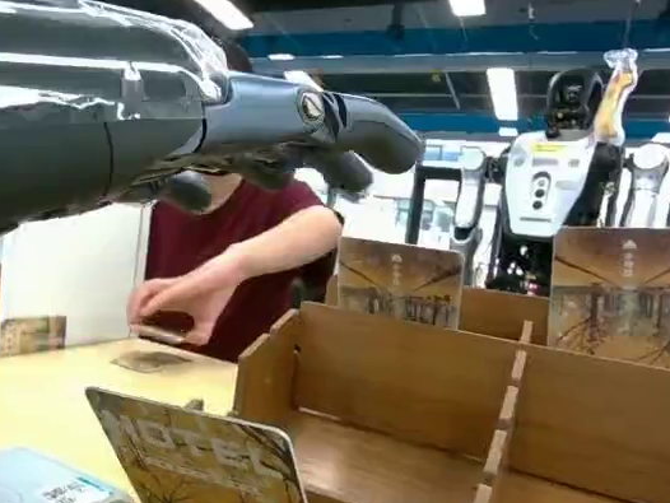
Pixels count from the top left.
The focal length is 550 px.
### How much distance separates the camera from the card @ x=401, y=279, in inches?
8.8 inches

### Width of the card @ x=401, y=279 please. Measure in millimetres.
31 millimetres

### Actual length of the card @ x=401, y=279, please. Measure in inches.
2.0 inches

